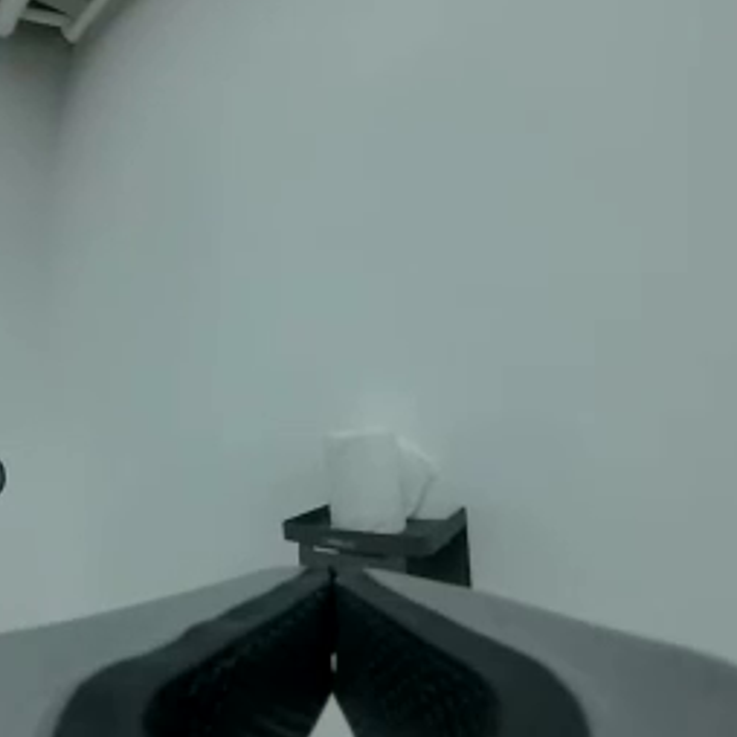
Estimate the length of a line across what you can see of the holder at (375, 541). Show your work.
Actual size ≈ 18.8 cm
Edge pixels: (296, 544), (468, 548)
Apparent size = √((468 − 296)² + (548 − 544)²) = 172 px
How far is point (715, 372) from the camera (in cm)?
31.8
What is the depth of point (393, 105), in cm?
52.7
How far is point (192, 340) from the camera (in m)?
0.73
